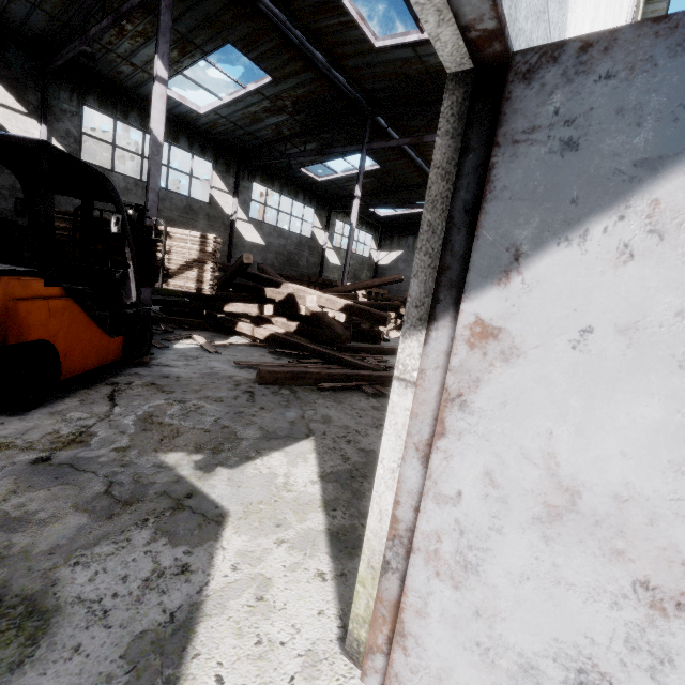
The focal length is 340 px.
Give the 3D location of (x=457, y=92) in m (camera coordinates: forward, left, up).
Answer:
(1.08, -0.36, 0.79)

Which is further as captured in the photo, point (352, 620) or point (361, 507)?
point (361, 507)

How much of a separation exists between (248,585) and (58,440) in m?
2.07

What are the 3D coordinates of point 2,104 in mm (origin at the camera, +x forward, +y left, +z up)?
(11039, 10953, 7676)

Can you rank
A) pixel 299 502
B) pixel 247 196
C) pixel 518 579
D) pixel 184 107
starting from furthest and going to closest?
pixel 247 196 → pixel 184 107 → pixel 299 502 → pixel 518 579

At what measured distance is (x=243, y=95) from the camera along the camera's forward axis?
43.5ft

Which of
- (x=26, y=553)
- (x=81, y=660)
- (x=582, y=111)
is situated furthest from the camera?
(x=26, y=553)

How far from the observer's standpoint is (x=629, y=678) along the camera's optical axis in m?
0.83

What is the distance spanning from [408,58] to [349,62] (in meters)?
2.02

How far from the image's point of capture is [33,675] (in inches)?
46.8

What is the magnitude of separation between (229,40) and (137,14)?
98.7 inches

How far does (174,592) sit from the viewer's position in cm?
157

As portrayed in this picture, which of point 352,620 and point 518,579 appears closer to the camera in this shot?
point 518,579

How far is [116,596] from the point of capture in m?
1.51

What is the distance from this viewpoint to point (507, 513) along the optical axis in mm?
972

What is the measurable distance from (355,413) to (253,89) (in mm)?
13811

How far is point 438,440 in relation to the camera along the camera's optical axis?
3.55 ft

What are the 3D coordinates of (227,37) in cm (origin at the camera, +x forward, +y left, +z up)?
(1045, 351, 929)

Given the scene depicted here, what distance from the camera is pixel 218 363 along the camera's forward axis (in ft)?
18.7

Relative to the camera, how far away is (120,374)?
443 cm

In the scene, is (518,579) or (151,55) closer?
(518,579)

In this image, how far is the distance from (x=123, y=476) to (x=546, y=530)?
2.53 m

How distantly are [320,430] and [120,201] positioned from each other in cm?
365
